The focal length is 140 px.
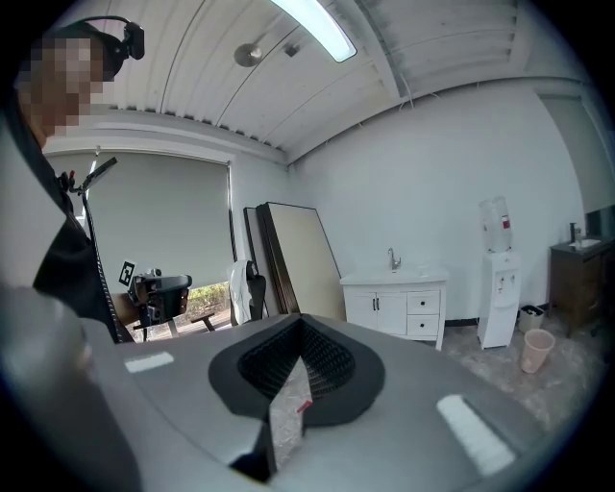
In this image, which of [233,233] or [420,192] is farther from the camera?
[233,233]

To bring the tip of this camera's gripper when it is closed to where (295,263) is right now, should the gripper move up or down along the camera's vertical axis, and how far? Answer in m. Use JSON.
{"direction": "down", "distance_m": 0.152}

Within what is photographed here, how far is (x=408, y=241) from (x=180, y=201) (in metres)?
2.697

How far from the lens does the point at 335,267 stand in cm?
207.2

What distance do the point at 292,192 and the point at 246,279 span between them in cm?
176.6

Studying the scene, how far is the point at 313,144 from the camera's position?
1976 mm

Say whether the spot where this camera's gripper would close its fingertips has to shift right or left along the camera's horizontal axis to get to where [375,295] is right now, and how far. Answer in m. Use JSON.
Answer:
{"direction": "right", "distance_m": 0.682}

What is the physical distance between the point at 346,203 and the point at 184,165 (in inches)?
86.48

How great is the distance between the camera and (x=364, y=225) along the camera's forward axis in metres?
1.797

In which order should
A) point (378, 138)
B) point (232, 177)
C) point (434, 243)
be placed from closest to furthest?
1. point (434, 243)
2. point (378, 138)
3. point (232, 177)

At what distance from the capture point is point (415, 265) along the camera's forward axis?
1.440 m

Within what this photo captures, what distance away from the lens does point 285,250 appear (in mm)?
1525

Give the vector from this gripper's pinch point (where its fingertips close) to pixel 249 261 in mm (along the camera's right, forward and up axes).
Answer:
(-551, 1241, -113)

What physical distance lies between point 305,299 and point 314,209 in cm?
134.4

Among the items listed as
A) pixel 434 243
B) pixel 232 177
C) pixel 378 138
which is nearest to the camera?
pixel 434 243

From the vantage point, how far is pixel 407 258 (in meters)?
1.493

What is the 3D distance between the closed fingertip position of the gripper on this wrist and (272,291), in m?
1.655

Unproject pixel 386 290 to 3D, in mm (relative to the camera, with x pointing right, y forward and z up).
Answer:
(755, 1241, -435)

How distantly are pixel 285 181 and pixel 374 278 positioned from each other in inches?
82.06

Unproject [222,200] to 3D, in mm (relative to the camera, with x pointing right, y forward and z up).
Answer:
(-1134, 1746, 598)

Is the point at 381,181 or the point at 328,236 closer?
the point at 381,181

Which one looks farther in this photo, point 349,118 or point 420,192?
point 349,118

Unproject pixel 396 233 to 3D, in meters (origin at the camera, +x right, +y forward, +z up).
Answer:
(1.059, 1.559, 0.128)

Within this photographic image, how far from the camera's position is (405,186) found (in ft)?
4.688

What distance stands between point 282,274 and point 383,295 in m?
1.051

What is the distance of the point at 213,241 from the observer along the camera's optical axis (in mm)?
1610

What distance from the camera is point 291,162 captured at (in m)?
2.360
